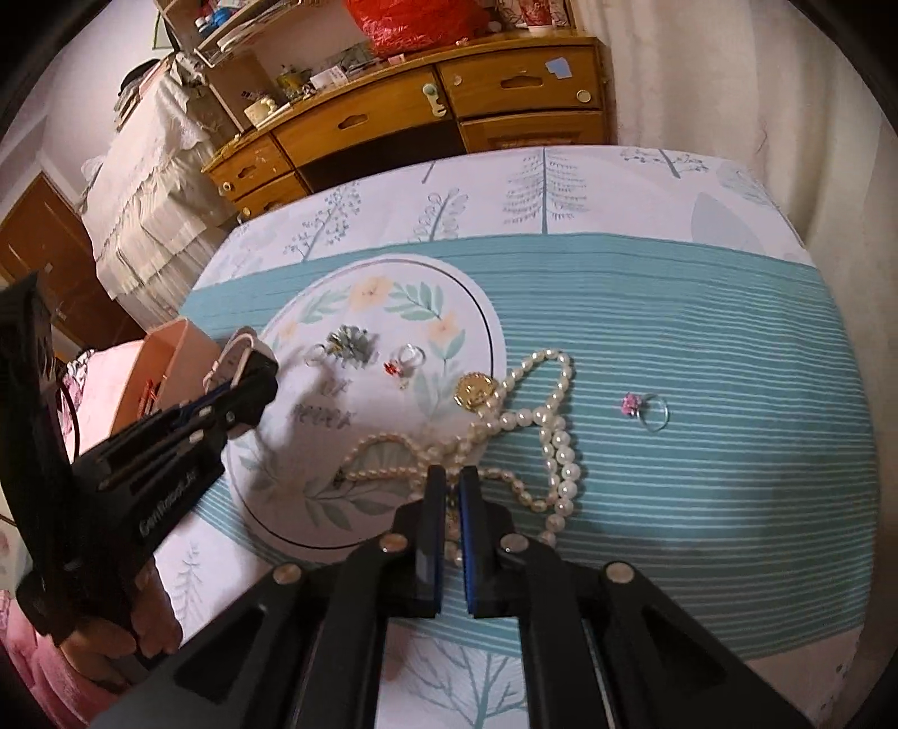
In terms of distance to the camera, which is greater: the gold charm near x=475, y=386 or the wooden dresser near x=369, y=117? The wooden dresser is deeper.
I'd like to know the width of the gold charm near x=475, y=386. 17 mm wide.
